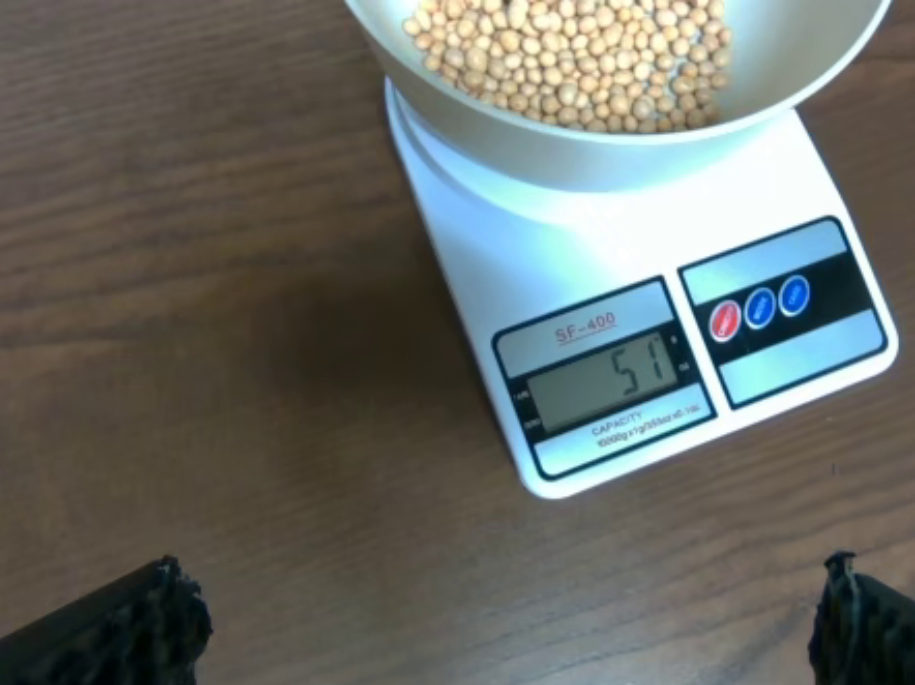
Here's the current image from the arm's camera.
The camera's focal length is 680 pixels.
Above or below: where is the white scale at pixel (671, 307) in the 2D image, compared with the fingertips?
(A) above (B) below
(A) above
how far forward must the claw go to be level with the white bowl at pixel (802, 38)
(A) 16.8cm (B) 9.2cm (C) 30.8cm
(A) 16.8cm
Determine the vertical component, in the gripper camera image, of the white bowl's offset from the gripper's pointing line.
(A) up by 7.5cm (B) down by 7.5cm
(A) up by 7.5cm
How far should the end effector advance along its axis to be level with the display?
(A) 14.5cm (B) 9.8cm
(A) 14.5cm
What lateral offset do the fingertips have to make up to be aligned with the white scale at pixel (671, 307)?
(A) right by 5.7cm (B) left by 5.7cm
(A) right by 5.7cm
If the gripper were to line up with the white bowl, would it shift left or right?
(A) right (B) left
(A) right
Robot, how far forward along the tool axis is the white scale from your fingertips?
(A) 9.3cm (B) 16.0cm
(B) 16.0cm
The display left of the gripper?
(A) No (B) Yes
(A) No
